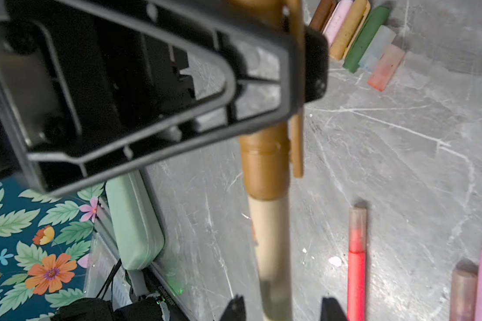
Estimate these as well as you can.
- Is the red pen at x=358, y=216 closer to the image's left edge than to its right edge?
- No.
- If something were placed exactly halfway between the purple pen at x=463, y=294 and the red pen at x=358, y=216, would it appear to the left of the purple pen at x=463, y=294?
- Yes.
